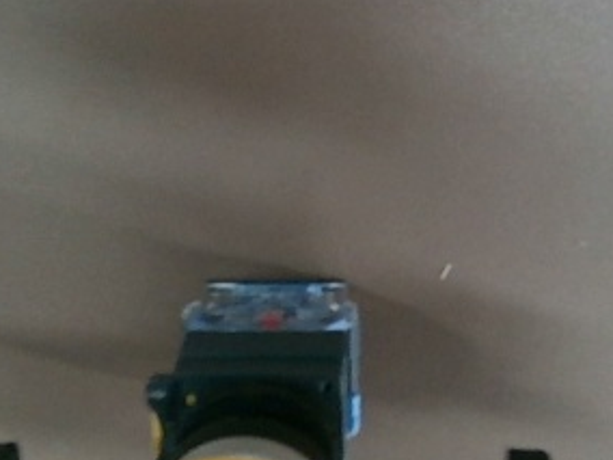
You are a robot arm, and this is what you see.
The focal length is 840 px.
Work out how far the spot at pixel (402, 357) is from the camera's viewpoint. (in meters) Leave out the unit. 0.198
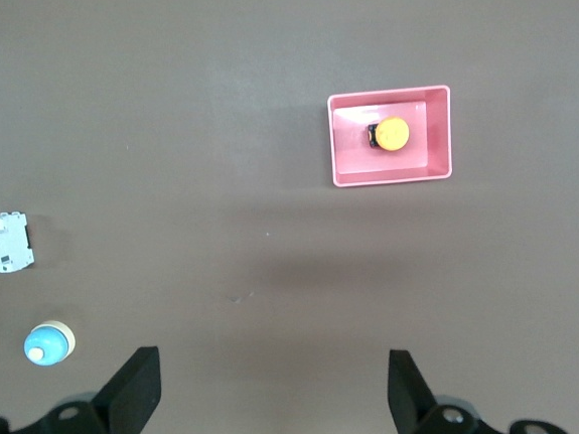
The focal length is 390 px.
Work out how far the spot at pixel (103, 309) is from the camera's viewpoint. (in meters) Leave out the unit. 0.598
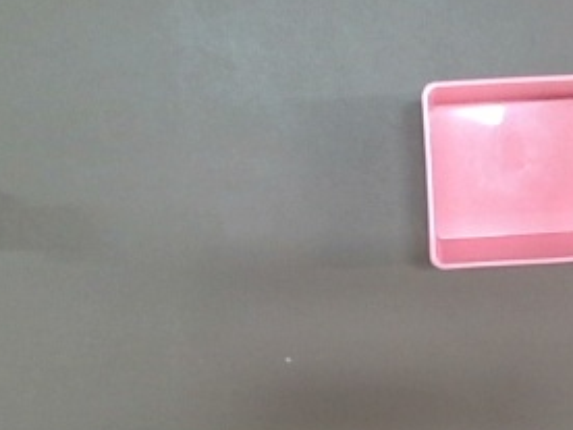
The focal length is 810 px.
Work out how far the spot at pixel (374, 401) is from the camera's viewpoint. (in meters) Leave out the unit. 0.554
